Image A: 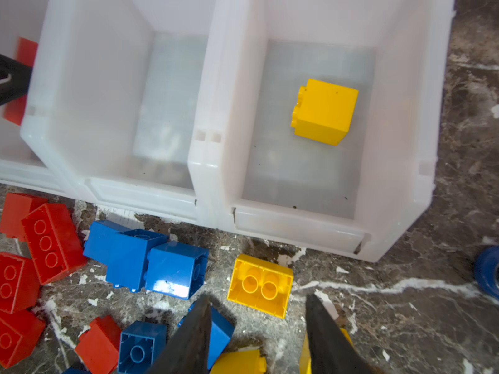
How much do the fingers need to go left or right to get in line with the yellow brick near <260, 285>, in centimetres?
0.4 to the right

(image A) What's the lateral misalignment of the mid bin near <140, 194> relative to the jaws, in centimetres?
8.9 to the left

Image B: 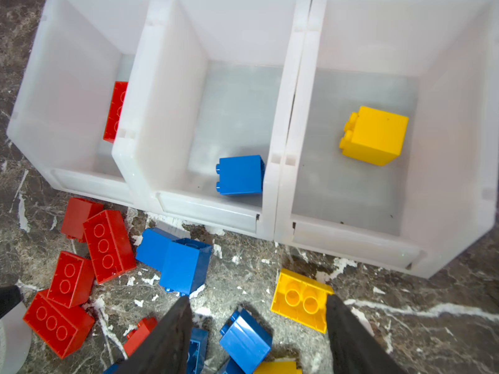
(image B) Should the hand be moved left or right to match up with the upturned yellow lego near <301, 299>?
right

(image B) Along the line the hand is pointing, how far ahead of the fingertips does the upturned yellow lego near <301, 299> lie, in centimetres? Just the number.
5.9

